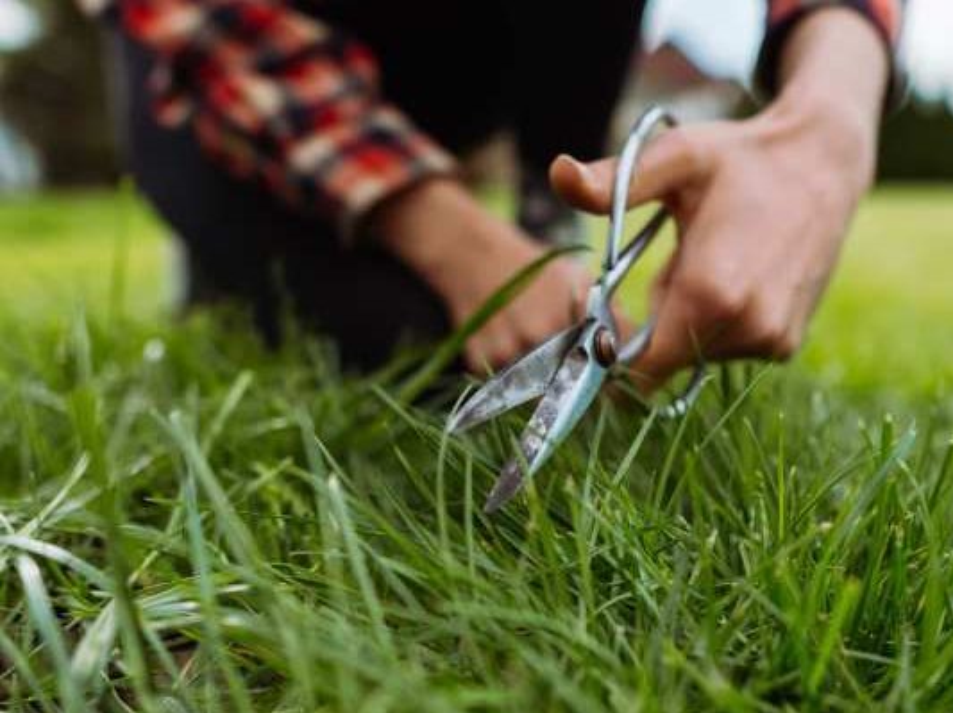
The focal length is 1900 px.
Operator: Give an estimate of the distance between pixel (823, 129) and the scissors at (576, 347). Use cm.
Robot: ~20.7 cm
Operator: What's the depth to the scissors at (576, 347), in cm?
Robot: Close to 82.4 cm.
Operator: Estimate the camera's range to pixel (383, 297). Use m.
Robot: 1.194 m.
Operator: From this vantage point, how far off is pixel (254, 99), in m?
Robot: I'd estimate 1.129 m.
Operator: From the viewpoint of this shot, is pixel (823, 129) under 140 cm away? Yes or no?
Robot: Yes.
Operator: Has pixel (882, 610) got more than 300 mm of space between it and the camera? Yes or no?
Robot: Yes.
